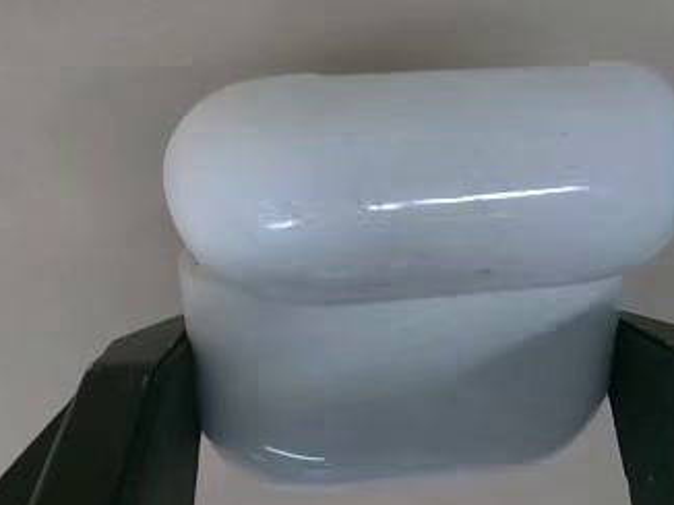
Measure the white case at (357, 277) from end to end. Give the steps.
Actual span ≈ 4.7 cm
Opposite edges: (180, 284), (630, 268)
Apparent span = √((630 − 180)² + (284 − 268)²) = 450 px
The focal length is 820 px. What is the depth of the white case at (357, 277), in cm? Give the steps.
Distance from the camera = focal length × actual span ÷ apparent span = 820 × 4.7 ÷ 450 = 8.6 cm
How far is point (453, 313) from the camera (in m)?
0.09
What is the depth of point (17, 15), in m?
0.09
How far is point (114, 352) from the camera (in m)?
0.09
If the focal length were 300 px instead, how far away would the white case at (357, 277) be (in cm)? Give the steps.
Distance from the camera = focal length × actual span ÷ apparent span = 300 × 4.7 ÷ 450 = 3.1 cm
